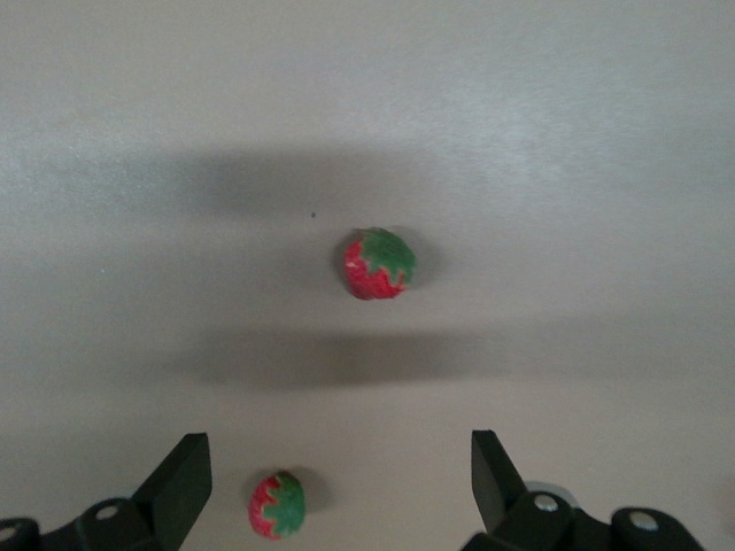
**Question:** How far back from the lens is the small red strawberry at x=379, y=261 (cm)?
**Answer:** 20.0

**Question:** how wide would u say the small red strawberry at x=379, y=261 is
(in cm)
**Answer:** 3.2

